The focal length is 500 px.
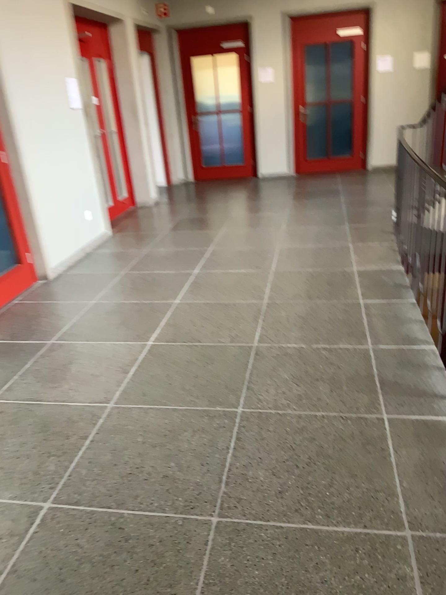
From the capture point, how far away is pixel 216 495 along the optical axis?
1.97 meters

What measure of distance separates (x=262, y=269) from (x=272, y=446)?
7.52ft

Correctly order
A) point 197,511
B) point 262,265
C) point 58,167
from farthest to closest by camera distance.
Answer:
1. point 58,167
2. point 262,265
3. point 197,511

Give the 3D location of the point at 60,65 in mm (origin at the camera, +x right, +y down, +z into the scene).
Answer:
(-1578, -2225, 4793)

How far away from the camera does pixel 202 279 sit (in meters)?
4.22

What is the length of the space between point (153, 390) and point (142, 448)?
47 cm

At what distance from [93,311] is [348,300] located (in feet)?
6.24

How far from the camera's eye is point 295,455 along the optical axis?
7.02 ft

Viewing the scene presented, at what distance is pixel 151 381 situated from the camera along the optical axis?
110 inches

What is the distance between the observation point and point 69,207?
196 inches

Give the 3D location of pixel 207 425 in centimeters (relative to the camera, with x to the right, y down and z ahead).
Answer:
(-8, 62, 239)

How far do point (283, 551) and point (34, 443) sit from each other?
50.6 inches

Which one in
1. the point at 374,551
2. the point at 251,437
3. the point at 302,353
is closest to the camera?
the point at 374,551

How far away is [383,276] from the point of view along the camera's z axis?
13.0 ft

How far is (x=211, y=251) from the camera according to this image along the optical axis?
4.90 meters

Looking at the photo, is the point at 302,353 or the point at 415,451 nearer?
the point at 415,451

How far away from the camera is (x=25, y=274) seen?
4.38 metres

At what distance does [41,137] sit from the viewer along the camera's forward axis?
453 centimetres

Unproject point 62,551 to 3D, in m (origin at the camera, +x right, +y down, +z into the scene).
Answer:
(-0.58, 0.92, 1.79)

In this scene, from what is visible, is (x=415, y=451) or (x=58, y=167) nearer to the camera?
(x=415, y=451)

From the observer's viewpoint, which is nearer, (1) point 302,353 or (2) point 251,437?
(2) point 251,437

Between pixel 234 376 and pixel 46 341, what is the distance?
4.57 feet

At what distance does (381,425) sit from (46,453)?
5.06ft
